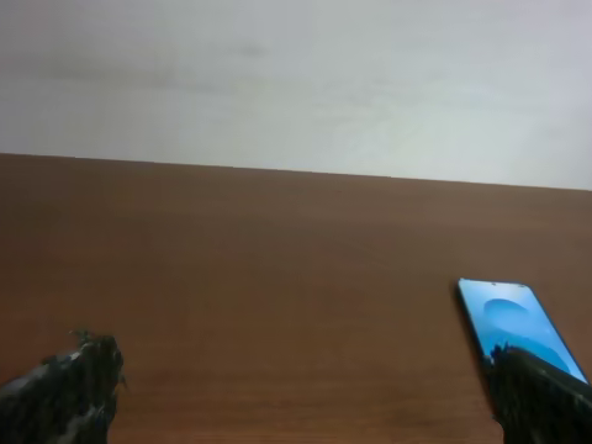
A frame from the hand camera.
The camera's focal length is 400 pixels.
How far into the scene is point [101, 238], counting from the camera?
A. 800 millimeters B. 438 millimeters
-> B.
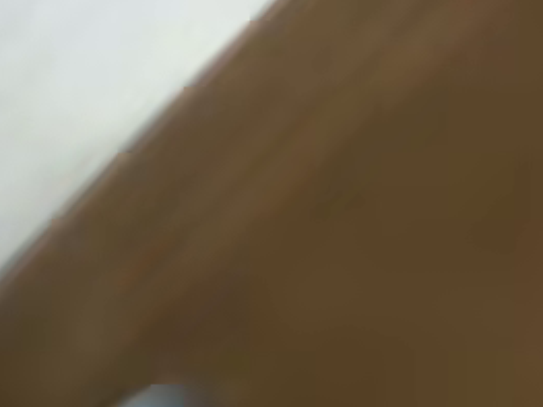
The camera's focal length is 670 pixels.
How far into the scene is point [537, 60], counting from the camera?
A. 947 millimeters B. 439 millimeters C. 203 millimeters
-> B.
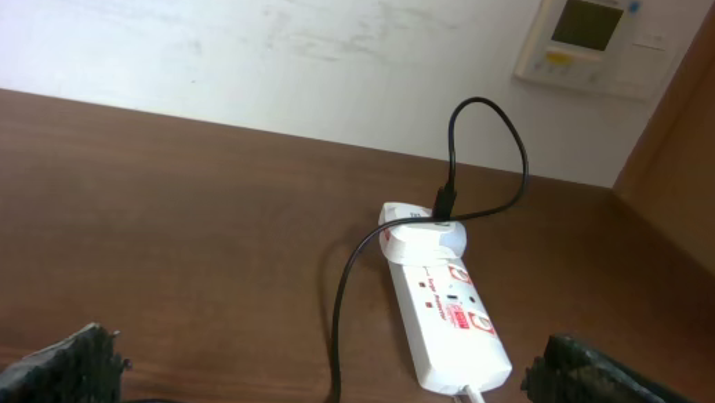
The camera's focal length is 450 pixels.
How far into the scene is point [231, 369], counting from the camera?
A. 83 millimeters B. 525 millimeters C. 154 millimeters D. 284 millimeters
-> D.
